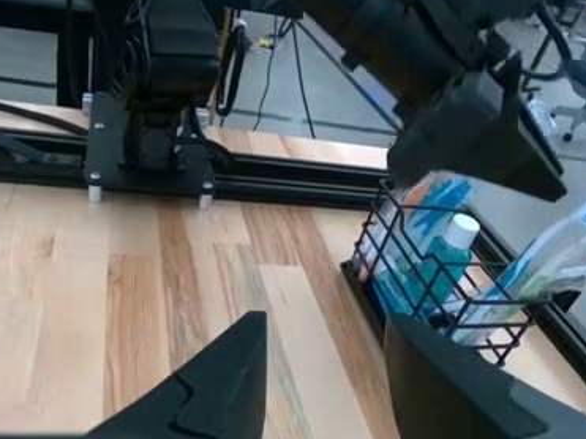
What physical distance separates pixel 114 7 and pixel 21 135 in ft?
1.215

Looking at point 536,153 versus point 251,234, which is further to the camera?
point 251,234

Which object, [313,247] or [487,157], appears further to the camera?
[313,247]

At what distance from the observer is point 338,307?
0.448 m

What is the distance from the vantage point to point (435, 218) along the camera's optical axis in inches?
16.75

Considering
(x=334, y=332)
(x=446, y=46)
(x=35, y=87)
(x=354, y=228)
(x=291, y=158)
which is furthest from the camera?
(x=35, y=87)

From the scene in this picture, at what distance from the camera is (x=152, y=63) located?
0.431 m

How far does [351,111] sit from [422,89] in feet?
10.404

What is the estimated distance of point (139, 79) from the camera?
0.452 metres

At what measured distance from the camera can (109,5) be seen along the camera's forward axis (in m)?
0.791

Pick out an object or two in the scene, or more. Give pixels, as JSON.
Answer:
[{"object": "small black wire basket", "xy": [436, 300]}]

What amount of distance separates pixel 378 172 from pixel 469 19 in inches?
15.24

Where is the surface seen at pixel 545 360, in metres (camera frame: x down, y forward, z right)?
(0.128, 0.460, 0.228)

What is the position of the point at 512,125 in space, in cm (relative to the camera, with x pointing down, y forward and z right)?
(-5.0, 28.1, 11.8)

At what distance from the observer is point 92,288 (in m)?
0.391

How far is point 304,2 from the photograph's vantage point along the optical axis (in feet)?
0.952

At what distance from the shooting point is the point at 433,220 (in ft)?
1.397

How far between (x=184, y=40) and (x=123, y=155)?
0.137 metres
